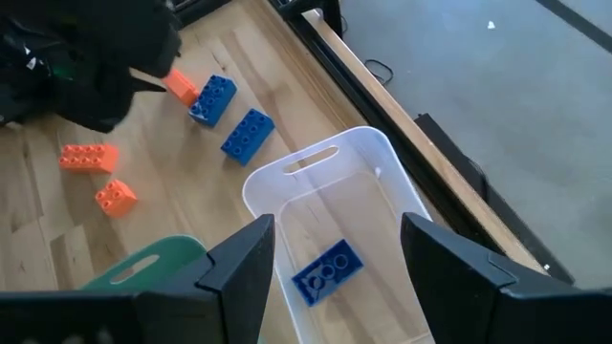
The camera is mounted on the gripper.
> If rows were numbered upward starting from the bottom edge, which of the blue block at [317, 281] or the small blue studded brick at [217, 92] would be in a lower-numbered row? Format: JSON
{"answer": "the blue block"}
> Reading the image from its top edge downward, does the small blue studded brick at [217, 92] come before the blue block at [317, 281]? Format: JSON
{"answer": "yes"}
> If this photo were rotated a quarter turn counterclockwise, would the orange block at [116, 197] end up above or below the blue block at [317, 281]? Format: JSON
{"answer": "below"}
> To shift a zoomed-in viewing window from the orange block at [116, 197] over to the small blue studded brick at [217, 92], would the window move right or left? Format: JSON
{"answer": "right"}
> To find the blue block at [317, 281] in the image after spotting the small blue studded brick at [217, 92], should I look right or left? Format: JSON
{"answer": "right"}
